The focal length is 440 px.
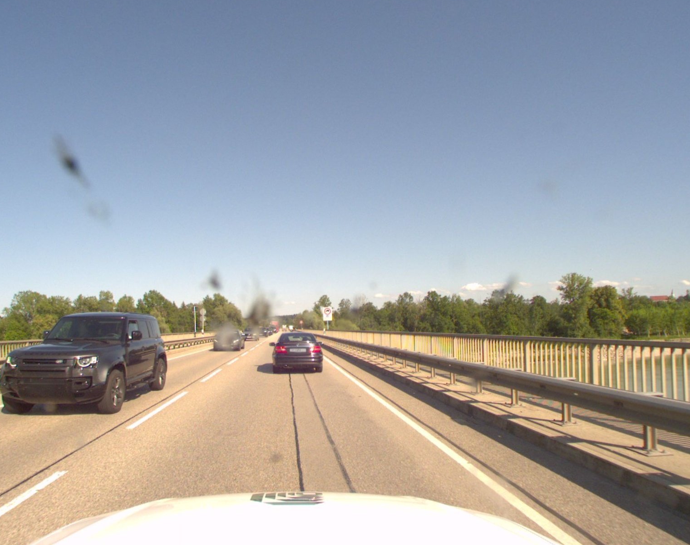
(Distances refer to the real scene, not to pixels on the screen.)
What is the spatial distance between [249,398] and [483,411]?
4715mm

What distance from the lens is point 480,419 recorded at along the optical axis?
717 cm

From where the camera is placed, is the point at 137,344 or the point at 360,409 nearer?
the point at 360,409

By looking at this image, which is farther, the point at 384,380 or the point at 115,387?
the point at 384,380

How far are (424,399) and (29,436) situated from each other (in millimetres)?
7076

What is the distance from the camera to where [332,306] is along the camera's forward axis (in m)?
50.8

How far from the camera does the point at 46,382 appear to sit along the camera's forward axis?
6.77 m

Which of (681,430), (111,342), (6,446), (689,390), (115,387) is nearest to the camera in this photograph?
(681,430)

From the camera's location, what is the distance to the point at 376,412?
7.63 metres

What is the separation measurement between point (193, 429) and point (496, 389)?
6.01 meters

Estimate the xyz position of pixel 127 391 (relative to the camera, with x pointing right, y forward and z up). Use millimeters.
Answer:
(-4323, 7953, -2297)

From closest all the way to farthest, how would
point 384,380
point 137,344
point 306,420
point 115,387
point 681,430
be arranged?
point 681,430
point 306,420
point 115,387
point 137,344
point 384,380

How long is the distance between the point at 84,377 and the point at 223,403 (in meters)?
2.66

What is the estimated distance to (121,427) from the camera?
20.4 feet

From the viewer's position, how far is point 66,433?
18.7ft

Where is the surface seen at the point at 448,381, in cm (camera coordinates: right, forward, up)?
(229, 1039, -251)

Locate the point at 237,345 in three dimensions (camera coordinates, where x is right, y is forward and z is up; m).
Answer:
(-7.34, 28.28, -4.78)

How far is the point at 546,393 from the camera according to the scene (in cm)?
602

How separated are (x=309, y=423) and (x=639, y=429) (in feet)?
13.8

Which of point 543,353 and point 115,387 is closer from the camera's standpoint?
point 115,387

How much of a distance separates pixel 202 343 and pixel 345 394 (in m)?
29.4

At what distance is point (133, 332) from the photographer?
8933mm

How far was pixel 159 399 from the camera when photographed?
8.73 m
